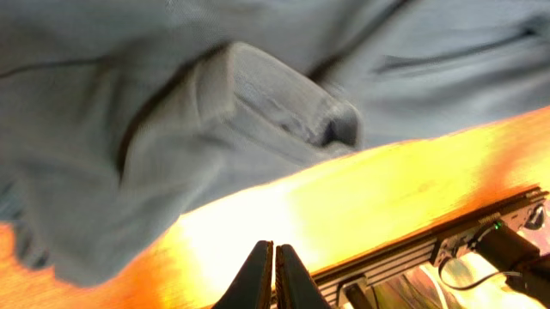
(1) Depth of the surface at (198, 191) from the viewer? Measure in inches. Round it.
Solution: roughly 9 in
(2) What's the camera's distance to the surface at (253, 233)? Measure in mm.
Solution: roughly 308 mm
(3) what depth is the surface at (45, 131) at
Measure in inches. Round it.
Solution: roughly 6 in
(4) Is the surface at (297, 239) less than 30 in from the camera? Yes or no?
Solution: yes
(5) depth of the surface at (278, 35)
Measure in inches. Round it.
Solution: roughly 7 in
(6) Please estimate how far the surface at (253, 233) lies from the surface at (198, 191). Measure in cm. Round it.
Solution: roughly 11 cm
